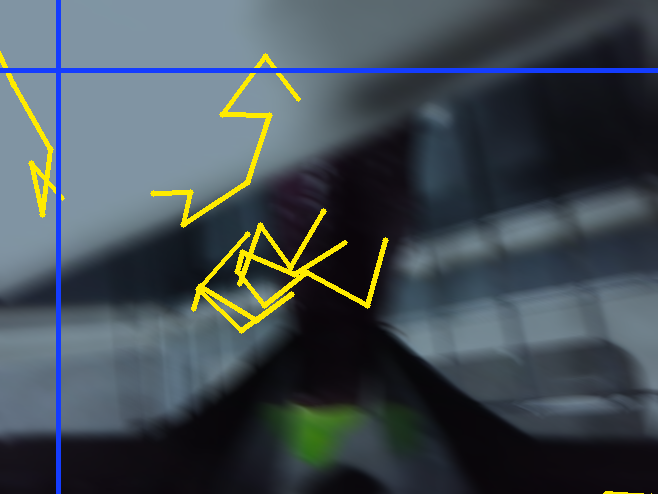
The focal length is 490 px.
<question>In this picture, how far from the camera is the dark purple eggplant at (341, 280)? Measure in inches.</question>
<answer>4.4 inches</answer>
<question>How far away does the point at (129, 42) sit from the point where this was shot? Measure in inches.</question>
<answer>2.6 inches</answer>
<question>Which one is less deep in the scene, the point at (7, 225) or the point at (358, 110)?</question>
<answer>The point at (358, 110)</answer>
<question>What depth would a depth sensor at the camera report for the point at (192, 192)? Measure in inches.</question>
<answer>3.9 inches</answer>
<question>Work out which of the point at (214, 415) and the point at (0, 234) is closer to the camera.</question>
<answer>The point at (214, 415)</answer>
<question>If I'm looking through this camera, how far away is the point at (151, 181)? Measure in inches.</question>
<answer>3.7 inches</answer>
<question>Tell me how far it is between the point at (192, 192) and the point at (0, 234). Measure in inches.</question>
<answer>1.9 inches</answer>
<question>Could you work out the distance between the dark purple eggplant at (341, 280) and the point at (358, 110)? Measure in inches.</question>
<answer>1.7 inches</answer>
